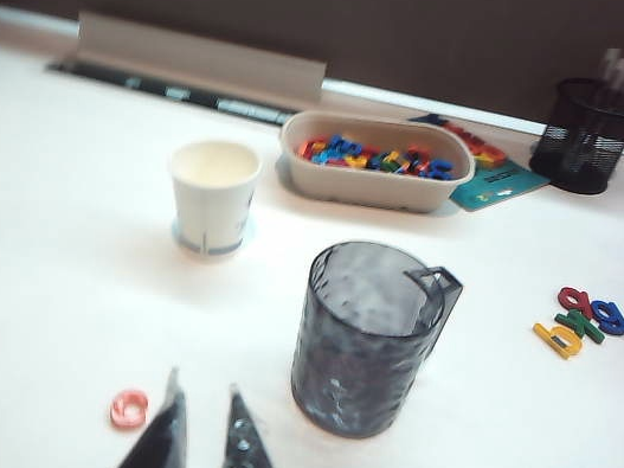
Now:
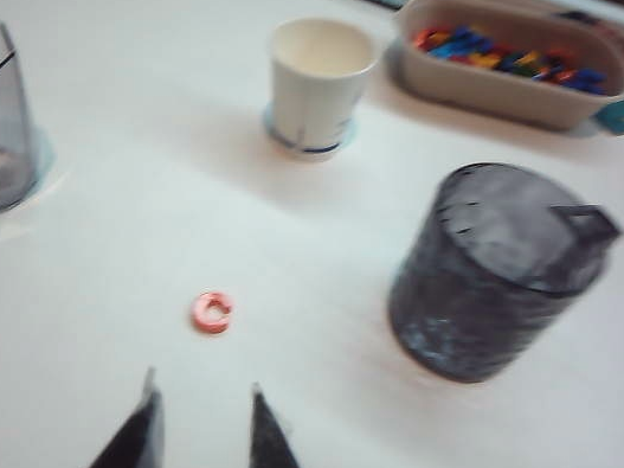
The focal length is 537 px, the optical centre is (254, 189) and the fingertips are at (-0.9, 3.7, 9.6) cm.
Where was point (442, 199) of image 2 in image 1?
[318, 275]
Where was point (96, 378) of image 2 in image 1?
out of view
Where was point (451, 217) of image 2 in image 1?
[331, 291]
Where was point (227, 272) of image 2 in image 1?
[142, 371]
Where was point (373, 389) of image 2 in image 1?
[282, 457]
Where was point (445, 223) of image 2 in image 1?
[327, 297]
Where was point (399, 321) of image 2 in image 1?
[299, 391]
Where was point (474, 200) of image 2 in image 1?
[346, 275]
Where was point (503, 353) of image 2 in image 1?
[383, 403]
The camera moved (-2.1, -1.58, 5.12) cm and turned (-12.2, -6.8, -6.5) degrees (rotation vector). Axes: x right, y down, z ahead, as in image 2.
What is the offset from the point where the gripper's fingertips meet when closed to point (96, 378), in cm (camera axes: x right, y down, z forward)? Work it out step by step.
Match in image 1: out of view, so can't triangulate
Depth by eye ~ 27.8 cm
Right of the camera = (x - centre x) * depth / focal length = (96 - 254) * 27.8 / 537 = -8.2 cm
Down from the camera = (y - centre y) * depth / focal length = (378 - 189) * 27.8 / 537 = 9.8 cm
From the fingertips = (right, down, depth) - fingertips = (-8.2, 9.8, 27.8) - (-0.9, 3.7, 9.6) = (-7.3, 6.1, 18.2) cm
Would the fingertips close on that exact spot? no
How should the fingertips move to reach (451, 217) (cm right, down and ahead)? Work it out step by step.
Match in image 1: (331, 291)
Lens distortion: small
Without the rotation = (331, 291) rotated by (12.2, 6.8, 6.5) degrees = (390, 188)
Disparity in x = 390 - 451 = -61 px
Pixels from centre = 390 - 254 = 136 px
Depth = (focal length * move right - pixels from centre * move ahead) / disparity = (537 * (-2.1) - 136 * 5.12) / (-61) = (-1127.7 - 696.32) / (-61) = -1824.02 / (-61) = 29.9 cm
Right of the camera = (x - centre x) * depth / focal length = (451 - 254) * 29.9 / 537 = 11.0 cm
Down from the camera = (y - centre y) * depth / focal length = (217 - 189) * 29.9 / 537 = 1.6 cm
From the fingertips = (right, down, depth) - fingertips = (11.0, 1.6, 29.9) - (-0.9, 3.7, 9.6) = (11.9, -2.1, 20.3) cm
Would the fingertips close on that exact spot? no
